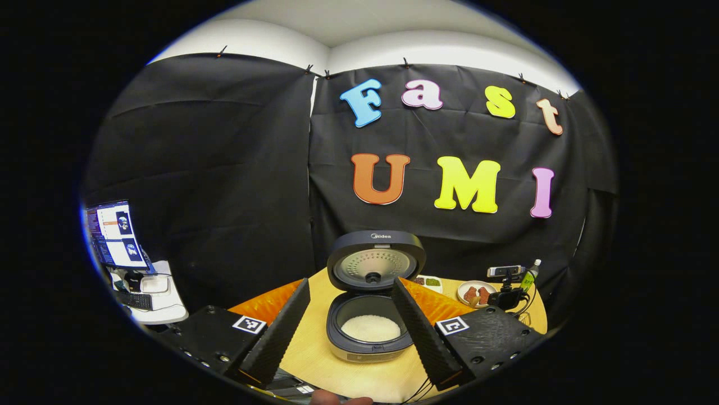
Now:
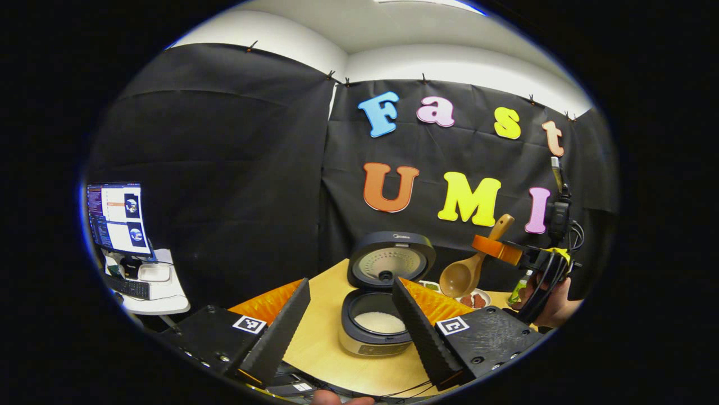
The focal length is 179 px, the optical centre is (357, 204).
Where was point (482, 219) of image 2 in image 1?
[483, 205]
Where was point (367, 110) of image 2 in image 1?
[349, 100]
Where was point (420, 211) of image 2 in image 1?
[415, 201]
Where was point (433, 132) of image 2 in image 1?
[421, 116]
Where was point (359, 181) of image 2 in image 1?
[348, 174]
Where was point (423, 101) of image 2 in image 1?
[408, 85]
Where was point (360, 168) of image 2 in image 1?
[348, 161]
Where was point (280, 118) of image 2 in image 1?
[258, 118]
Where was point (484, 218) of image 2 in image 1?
[485, 204]
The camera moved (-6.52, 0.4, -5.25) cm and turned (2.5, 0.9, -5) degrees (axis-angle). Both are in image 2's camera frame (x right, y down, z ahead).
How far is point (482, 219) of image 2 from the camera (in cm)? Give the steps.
In image 1: (483, 205)
Lens distortion: too large to triangulate
Depth by eye: about 78.1 cm
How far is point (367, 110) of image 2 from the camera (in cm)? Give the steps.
In image 1: (349, 100)
Lens distortion: too large to triangulate
Depth by eye: about 102.1 cm
